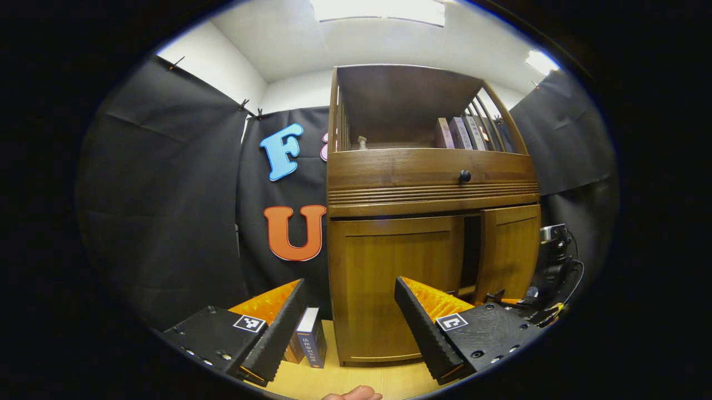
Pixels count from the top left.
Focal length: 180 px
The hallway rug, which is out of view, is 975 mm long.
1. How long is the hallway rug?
975 mm
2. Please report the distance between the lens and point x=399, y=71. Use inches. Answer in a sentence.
Looking through the camera, point x=399, y=71 is about 18 inches away.
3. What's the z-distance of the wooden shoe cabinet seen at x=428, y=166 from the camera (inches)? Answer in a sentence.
Seen from the camera, the wooden shoe cabinet seen at x=428, y=166 lies at a depth of 13 inches.
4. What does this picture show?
It shows a fisheye view of a wooden cabinet with books on its top shelf, with two gripper jaws in the foreground and black cloth hung behind.
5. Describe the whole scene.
A brown wooden cabinet with an open top shelf, a drawer and lower doors stands against black fabric hung around the space. A blue F and an orange-red U are on the fabric to the left, and some books stand on the shelf and beside the cabinet. Two dark gripper jaws with orange parts and square markers reach in from the bottom.
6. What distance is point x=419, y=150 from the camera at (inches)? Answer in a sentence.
The z-distance from the camera to point x=419, y=150 is 13 inches.
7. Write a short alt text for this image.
A robot gripper in front of a wooden cabinet, with colourful letters on a black backdrop.
